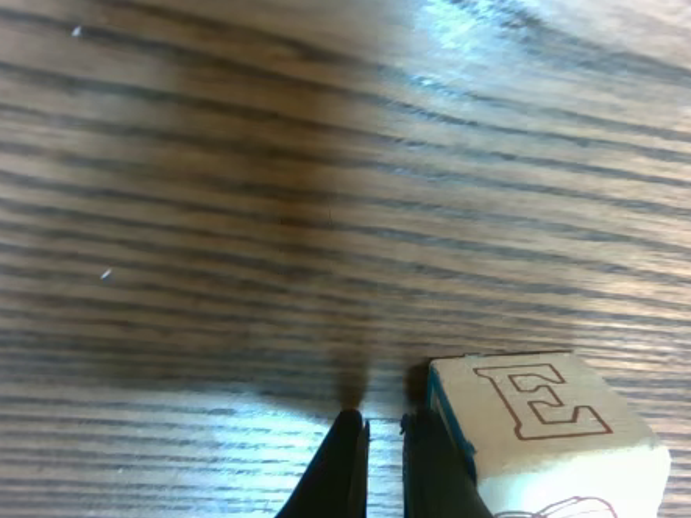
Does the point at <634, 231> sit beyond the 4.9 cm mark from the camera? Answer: Yes
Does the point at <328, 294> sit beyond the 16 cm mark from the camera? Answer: No
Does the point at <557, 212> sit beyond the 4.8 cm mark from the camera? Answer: Yes
